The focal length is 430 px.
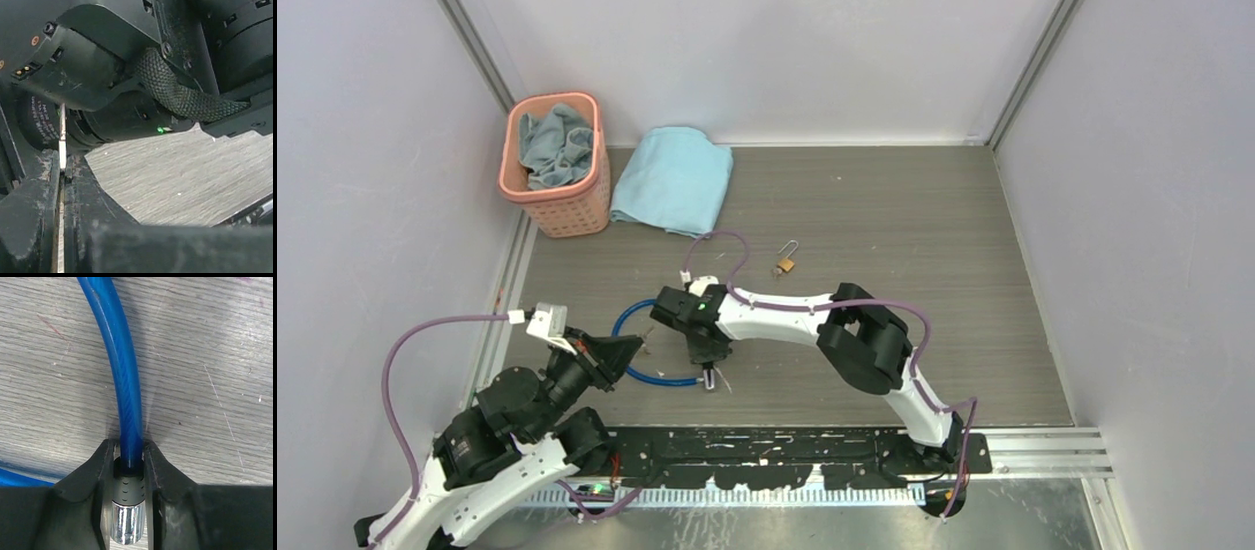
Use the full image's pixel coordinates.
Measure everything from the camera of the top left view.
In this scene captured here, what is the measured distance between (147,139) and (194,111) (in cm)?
31.3

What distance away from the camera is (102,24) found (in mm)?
168

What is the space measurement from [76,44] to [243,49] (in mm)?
69

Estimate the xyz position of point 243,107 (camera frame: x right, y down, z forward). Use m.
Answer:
(0.045, -0.013, 0.194)

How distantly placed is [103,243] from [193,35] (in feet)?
0.62

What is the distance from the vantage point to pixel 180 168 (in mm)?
532

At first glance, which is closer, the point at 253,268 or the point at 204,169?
the point at 253,268

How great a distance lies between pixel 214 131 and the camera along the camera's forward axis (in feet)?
0.70

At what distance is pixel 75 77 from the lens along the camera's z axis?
0.18 metres

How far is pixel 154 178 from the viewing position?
1.626ft

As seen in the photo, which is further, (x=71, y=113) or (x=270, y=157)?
(x=270, y=157)

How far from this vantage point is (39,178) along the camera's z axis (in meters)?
0.11

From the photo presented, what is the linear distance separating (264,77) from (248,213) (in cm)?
42.1

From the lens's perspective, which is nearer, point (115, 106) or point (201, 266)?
point (201, 266)

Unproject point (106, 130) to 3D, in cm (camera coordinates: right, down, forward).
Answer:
(-1.8, -0.3, 24.0)

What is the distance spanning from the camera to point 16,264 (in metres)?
0.04

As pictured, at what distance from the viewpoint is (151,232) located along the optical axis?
36 mm
